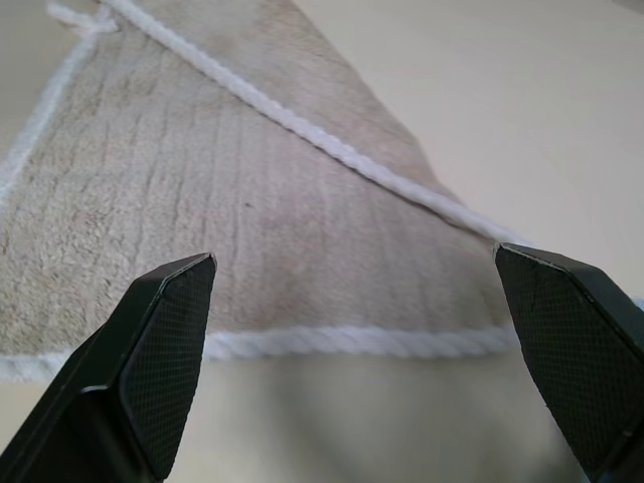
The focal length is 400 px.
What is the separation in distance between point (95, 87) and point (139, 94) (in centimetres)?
2.5

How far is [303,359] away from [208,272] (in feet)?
0.173

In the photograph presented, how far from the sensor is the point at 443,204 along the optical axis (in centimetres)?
17.2

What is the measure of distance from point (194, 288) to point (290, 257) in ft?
0.226

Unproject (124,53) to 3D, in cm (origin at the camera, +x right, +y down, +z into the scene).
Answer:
(-11.3, -11.0, 23.1)

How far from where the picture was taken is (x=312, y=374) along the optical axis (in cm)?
13.1

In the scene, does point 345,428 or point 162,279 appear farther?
point 345,428

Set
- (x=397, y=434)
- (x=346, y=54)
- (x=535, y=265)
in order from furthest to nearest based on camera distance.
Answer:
(x=346, y=54), (x=397, y=434), (x=535, y=265)

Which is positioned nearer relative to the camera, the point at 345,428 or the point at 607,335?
the point at 607,335

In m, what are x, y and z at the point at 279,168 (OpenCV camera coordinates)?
(-0.017, -0.033, 0.181)

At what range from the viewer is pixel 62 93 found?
0.205m

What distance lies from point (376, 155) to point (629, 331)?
14.1cm

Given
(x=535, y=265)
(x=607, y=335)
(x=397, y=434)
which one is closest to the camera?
(x=607, y=335)

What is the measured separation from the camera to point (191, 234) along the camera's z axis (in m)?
0.157

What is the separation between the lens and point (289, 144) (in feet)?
0.628

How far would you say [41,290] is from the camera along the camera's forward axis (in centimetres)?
14.1

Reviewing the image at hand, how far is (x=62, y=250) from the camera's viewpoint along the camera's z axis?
5.91 inches

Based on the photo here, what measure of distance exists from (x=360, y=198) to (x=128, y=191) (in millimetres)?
99

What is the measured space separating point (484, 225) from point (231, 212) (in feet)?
0.346

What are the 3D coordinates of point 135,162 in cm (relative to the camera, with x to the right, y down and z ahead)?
(-8.2, -3.6, 17.9)

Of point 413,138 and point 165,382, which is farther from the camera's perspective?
point 413,138

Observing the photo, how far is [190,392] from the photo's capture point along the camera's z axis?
0.264 ft

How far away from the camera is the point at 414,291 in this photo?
14.7cm
